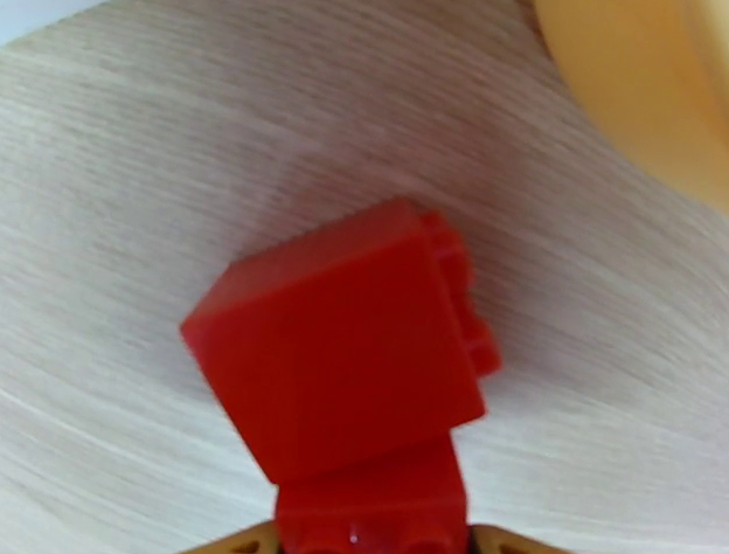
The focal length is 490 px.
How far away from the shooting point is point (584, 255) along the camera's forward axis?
98 millimetres

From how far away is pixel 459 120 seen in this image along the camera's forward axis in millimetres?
90

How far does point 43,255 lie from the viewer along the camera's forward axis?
0.10 m

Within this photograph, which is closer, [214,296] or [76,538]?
[214,296]

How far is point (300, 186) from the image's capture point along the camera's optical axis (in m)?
0.09

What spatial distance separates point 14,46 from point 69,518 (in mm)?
138

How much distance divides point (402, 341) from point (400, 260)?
0.038 ft

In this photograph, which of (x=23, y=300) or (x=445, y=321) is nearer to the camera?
(x=445, y=321)

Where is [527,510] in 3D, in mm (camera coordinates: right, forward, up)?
(45, 119, -64)

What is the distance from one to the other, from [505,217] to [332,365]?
48mm

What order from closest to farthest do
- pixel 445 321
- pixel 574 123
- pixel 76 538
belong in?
pixel 445 321, pixel 574 123, pixel 76 538

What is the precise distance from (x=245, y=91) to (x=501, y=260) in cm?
6.1

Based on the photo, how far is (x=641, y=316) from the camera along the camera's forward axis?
102 mm

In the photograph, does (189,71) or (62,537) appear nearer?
(189,71)

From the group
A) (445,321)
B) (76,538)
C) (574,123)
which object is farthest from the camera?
(76,538)

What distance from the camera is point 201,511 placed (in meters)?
0.12

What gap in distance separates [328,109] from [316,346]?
0.05 m

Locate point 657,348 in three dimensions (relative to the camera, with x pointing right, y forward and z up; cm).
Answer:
(7.3, 10.5, -1.7)

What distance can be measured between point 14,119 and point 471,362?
0.362 feet

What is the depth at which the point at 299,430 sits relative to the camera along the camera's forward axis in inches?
2.84

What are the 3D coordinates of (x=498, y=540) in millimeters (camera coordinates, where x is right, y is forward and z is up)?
(24, 76, -47)

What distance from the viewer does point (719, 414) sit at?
0.369 ft

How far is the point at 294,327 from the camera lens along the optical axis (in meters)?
0.07
